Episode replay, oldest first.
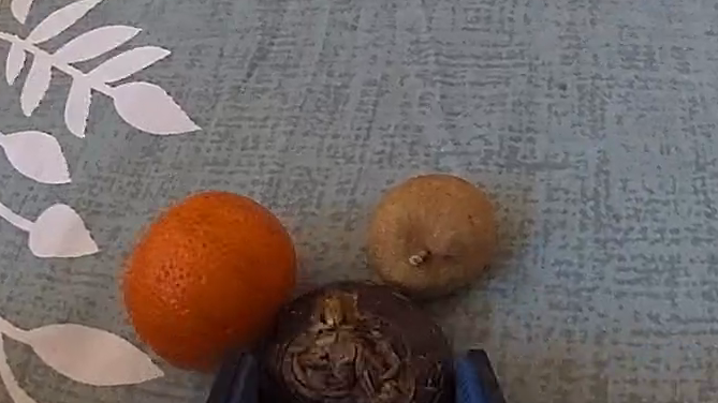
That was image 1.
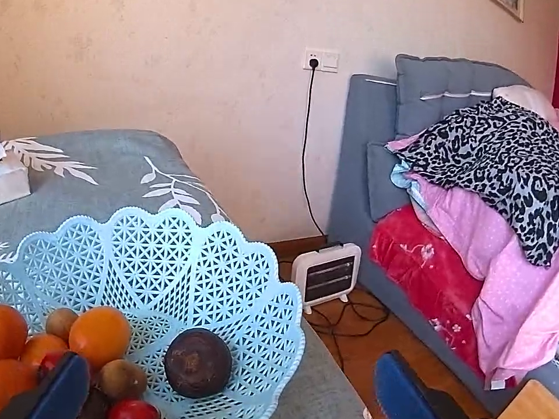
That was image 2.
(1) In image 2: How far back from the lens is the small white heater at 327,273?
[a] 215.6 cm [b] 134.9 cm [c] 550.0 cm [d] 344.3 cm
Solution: b
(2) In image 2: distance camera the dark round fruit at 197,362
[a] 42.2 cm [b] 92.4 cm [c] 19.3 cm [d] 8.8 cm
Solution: c
